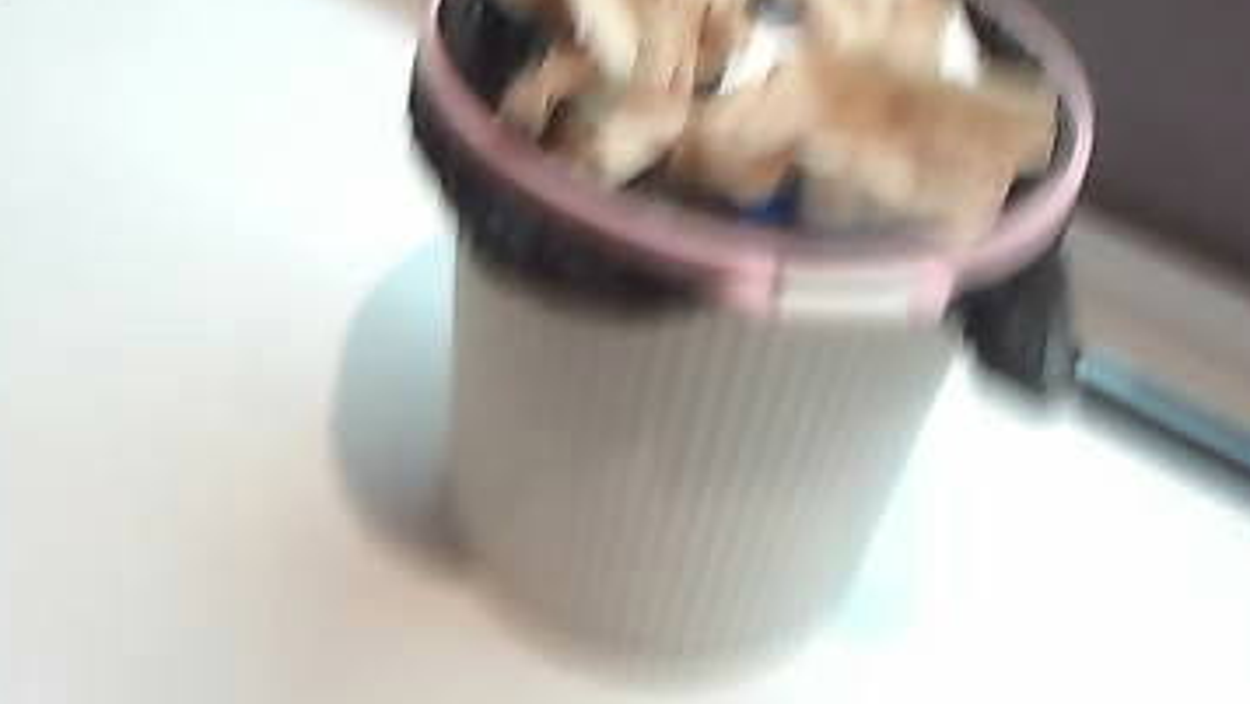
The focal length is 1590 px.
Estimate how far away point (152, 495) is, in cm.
70.9
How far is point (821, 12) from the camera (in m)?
0.613
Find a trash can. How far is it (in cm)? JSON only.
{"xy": [691, 397], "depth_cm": 54.6}
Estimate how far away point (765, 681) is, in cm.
67.7
